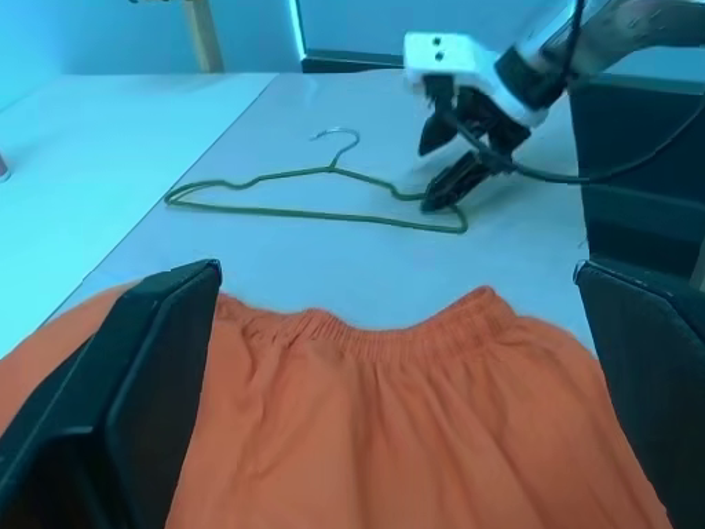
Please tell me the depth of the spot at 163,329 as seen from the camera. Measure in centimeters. Roughly 7.6 centimeters
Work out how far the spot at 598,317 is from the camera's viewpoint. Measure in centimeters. Roughly 10.1 centimeters
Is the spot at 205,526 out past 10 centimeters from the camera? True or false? True
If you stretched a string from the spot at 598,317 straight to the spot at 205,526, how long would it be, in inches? Roughly 8.7 inches
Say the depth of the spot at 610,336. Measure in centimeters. Roughly 9.6 centimeters
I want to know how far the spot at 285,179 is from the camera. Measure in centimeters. Roughly 55.1 centimeters
